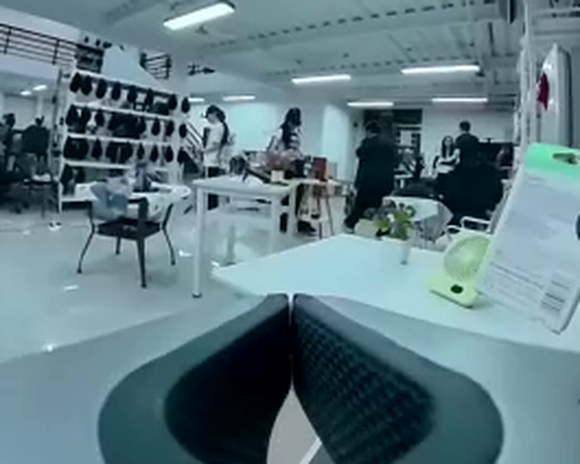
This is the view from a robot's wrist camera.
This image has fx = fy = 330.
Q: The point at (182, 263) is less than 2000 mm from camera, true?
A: nope
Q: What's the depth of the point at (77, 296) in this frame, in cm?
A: 197.6
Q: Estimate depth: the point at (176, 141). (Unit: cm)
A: 478.5
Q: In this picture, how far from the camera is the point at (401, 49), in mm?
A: 3979
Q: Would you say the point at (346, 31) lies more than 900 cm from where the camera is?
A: nope
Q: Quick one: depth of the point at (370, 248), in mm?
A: 1055
